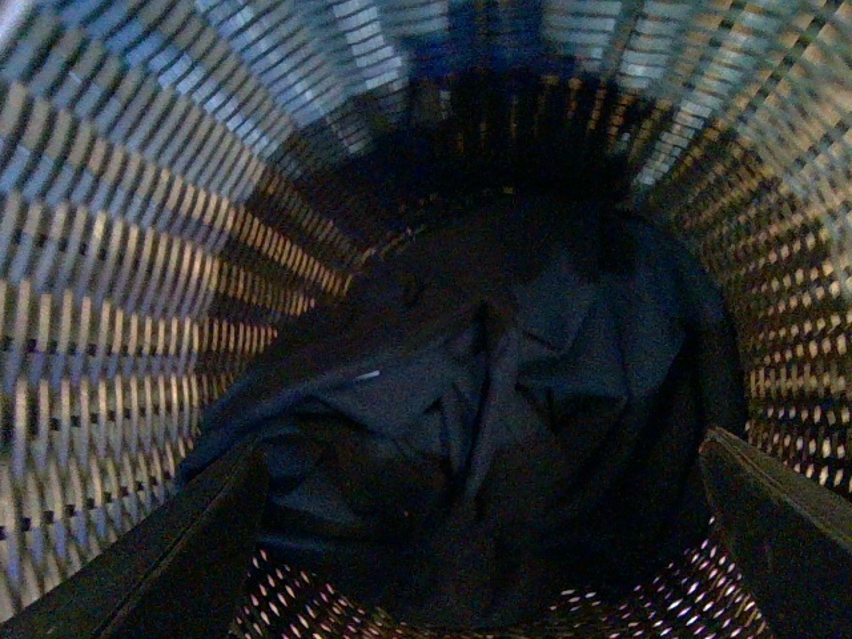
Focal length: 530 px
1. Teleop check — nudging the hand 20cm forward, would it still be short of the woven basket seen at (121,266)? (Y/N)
N.
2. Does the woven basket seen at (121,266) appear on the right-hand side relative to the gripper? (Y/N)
N.
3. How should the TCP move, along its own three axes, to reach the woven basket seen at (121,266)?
16.1cm to the left / 3.7cm down / 16.7cm forward.
